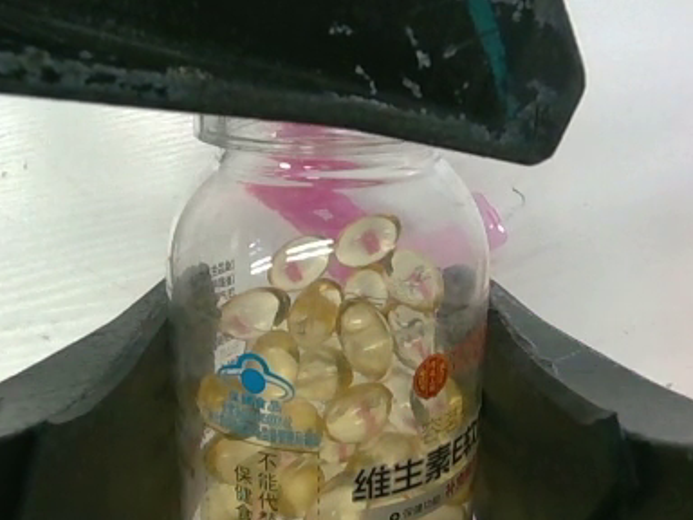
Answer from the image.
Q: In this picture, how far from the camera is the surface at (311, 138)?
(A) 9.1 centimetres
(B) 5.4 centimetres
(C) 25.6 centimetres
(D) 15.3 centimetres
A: A
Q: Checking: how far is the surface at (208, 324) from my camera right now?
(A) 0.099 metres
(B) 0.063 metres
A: A
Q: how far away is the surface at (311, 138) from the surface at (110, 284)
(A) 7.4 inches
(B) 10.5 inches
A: B
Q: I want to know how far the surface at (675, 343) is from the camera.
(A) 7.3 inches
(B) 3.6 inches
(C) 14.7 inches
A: C
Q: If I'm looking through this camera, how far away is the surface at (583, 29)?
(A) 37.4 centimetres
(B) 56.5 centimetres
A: A
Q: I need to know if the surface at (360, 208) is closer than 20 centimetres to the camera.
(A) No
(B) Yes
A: B
